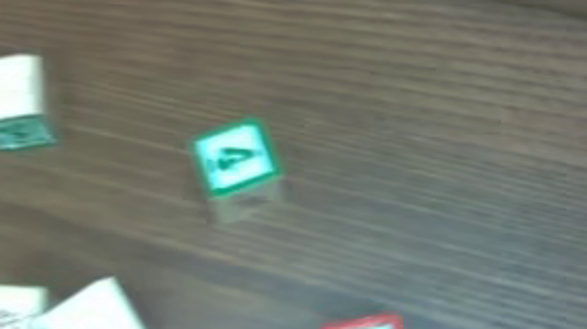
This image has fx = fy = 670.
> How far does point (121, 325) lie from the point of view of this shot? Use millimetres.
240mm
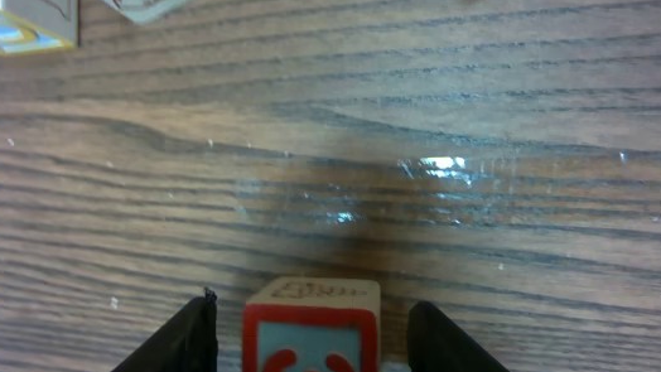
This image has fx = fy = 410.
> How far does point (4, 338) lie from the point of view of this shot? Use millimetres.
132mm
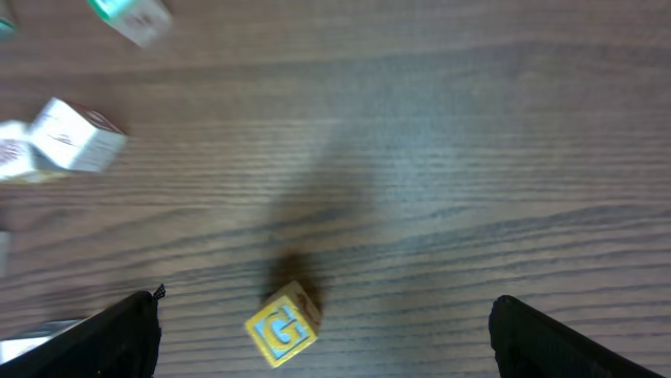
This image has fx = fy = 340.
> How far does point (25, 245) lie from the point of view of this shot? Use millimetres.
226mm
